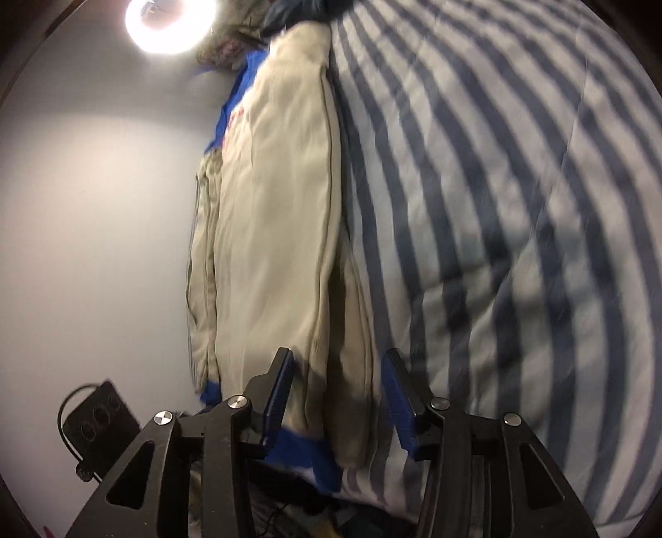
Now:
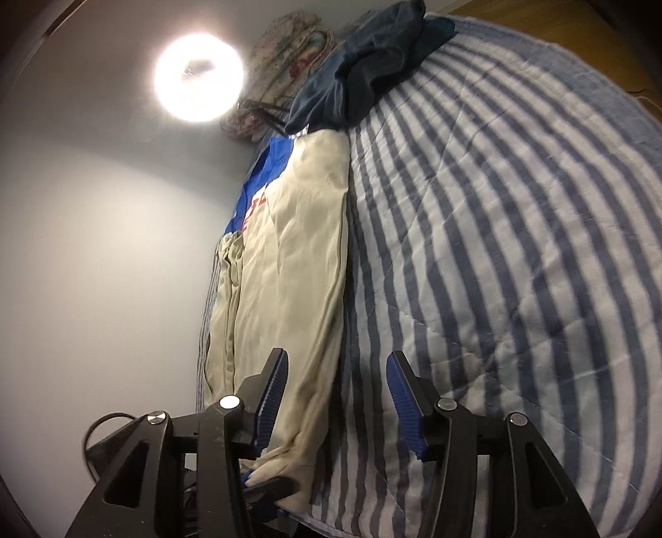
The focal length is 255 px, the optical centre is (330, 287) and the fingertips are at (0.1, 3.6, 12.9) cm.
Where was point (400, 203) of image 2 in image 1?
[390, 62]
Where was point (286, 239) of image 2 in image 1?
[261, 130]
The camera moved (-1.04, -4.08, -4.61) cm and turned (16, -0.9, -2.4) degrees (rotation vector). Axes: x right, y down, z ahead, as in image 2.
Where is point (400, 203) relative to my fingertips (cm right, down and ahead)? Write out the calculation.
Same point in image 1: (390, 62)
Lens distortion: too large to triangulate
Depth ≈ 19.5 cm
Right of the camera ≈ 5.7 cm
Down from the camera ≈ -6.8 cm
From the fingertips = (right, down, depth) - fingertips = (5.7, -6.8, 19.5) - (0.1, 3.6, 12.9) = (5.6, -10.4, 6.6) cm
Between the fingers? no
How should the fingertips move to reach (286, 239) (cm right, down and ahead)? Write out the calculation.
Same point in image 1: (261, 130)
Lens distortion: too large to triangulate
Depth ≈ 30.4 cm
Right of the camera ≈ -5.4 cm
Down from the camera ≈ -5.8 cm
From the fingertips = (right, down, depth) - fingertips = (-5.4, -5.8, 30.4) - (0.1, 3.6, 12.9) = (-5.5, -9.4, 17.5) cm
Between the fingers? no
